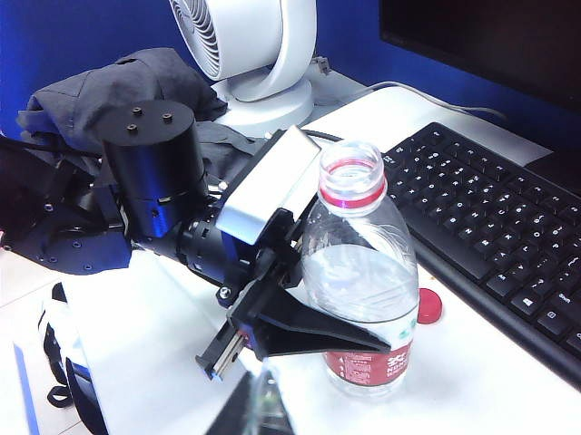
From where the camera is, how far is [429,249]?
0.403 m

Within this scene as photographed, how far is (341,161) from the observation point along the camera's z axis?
0.606ft

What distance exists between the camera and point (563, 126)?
488 millimetres

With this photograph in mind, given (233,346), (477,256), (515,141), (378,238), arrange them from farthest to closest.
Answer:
(515,141) > (477,256) > (233,346) > (378,238)

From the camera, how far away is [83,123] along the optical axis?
493 millimetres

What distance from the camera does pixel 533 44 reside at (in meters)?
0.332

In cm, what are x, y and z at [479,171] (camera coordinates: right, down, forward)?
(19.6, -4.8, 44.3)

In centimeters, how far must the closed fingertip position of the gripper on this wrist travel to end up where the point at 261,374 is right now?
28.0

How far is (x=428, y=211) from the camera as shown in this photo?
0.426 meters

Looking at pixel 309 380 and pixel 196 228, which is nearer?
pixel 196 228

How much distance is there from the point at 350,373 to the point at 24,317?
1569 millimetres

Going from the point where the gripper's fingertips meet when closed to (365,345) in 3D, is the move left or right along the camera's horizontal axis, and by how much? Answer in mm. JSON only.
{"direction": "right", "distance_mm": 50}

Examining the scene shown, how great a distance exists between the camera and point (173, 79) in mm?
566

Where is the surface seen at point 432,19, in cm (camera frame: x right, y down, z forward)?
(13.3, -19.1, 40.2)

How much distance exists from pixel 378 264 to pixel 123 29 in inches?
24.78

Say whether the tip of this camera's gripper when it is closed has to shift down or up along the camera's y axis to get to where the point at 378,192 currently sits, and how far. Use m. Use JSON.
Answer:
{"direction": "up", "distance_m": 0.048}

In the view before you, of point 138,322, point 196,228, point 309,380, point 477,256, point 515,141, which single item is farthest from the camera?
point 515,141

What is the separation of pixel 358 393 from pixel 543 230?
22.7cm

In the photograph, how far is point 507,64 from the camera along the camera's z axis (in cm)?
36.2

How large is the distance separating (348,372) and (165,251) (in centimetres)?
15.3

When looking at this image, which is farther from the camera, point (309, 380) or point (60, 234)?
point (309, 380)

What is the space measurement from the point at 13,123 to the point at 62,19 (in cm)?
17.8

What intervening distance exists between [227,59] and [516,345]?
0.469 m

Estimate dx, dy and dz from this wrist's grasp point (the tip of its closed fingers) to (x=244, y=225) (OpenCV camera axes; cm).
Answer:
(-1.6, -3.3, 10.8)

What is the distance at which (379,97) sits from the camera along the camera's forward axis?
640 millimetres

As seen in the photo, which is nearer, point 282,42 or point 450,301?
point 450,301

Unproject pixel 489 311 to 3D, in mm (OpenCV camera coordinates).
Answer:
(166, 82, 355)
